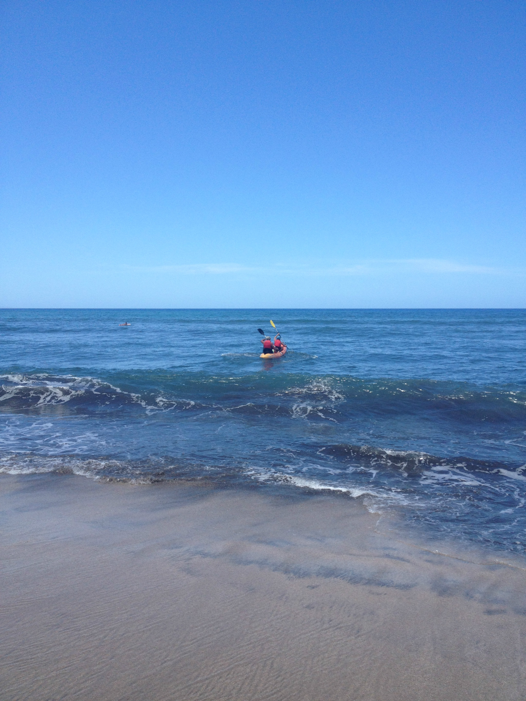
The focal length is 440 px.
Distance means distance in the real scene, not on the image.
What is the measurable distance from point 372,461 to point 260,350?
62.5ft

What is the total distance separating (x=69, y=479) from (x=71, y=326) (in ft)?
158

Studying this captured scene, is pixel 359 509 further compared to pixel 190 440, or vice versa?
pixel 190 440

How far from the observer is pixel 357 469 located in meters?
9.16

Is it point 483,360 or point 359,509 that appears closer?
point 359,509

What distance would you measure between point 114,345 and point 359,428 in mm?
23631

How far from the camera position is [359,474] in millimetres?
8867

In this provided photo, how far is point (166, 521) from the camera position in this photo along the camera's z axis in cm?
674

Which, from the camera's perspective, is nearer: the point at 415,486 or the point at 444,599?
the point at 444,599

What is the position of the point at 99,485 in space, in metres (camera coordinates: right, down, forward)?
(-3.04, 2.51, 8.16)

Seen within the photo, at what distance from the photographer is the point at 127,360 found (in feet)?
78.7

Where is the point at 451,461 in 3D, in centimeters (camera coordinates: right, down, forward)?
(411, 241, 959)

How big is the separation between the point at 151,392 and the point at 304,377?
620cm

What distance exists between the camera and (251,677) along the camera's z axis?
380 cm

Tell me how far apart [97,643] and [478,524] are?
5544 millimetres

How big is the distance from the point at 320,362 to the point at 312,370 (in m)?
2.45

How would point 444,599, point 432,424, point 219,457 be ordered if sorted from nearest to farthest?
1. point 444,599
2. point 219,457
3. point 432,424

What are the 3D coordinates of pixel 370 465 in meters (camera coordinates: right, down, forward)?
(2.29, 2.45, 9.34)

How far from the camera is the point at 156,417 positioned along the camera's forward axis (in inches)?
521

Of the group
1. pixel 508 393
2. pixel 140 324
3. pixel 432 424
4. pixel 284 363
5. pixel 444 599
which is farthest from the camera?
pixel 140 324

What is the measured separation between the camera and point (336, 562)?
5.59 meters

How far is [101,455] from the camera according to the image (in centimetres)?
988

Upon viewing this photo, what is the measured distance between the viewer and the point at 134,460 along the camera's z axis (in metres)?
9.47
